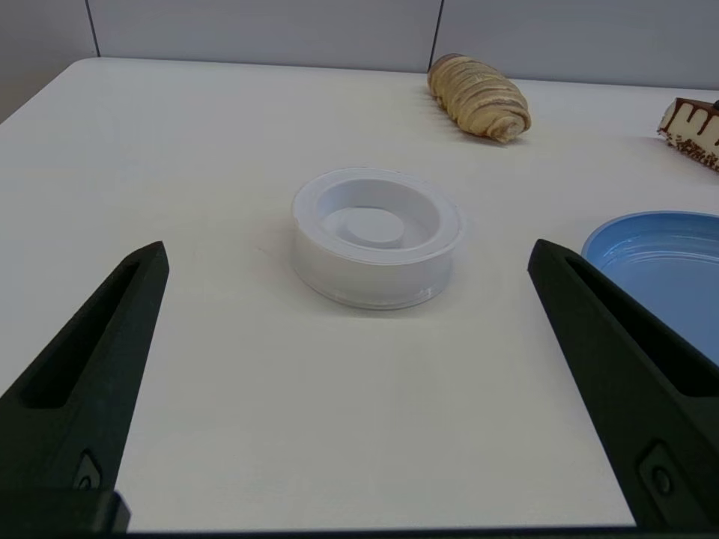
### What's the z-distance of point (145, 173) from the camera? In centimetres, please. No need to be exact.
37 cm

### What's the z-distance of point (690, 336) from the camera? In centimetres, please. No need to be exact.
28 cm

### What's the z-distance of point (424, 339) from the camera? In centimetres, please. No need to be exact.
26 cm

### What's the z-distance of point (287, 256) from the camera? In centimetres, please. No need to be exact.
31 cm

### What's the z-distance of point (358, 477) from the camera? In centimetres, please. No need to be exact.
20 cm

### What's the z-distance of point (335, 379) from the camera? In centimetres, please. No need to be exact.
24 cm

